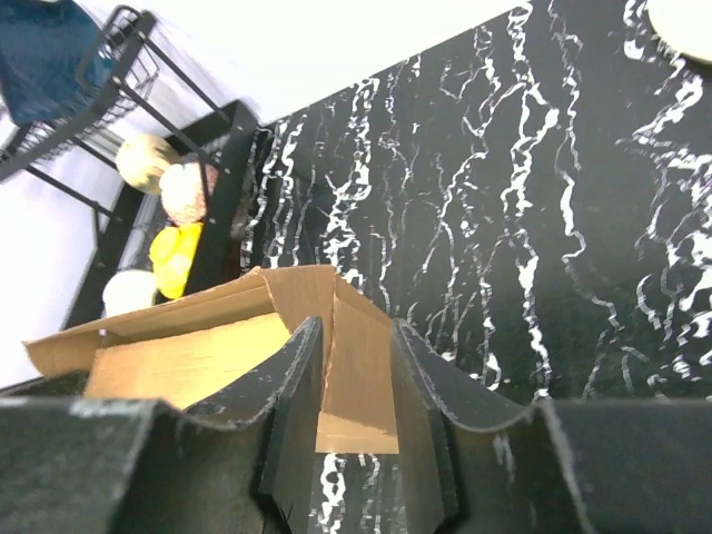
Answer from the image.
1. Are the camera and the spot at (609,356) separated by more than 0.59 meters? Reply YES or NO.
NO
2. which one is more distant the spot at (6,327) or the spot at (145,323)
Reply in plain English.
From the camera's viewpoint, the farther of the spot at (6,327) and the spot at (145,323) is the spot at (6,327).
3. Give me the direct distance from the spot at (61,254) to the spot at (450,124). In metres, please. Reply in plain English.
The real-world distance between the spot at (61,254) and the spot at (450,124) is approximately 0.669 meters.
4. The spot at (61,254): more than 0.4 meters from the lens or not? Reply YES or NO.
YES
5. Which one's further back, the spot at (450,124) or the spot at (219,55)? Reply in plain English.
Between the spot at (219,55) and the spot at (450,124), the one that lies farther from the camera is the spot at (219,55).
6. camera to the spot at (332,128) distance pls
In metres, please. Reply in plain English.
The camera sees the spot at (332,128) at a depth of 0.616 meters.
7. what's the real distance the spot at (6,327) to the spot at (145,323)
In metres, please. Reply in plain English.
The 3D distance between the spot at (6,327) and the spot at (145,323) comes to 0.526 meters.
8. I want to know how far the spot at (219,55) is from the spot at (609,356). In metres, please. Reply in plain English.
The straight-line distance between the spot at (219,55) and the spot at (609,356) is 0.636 meters.
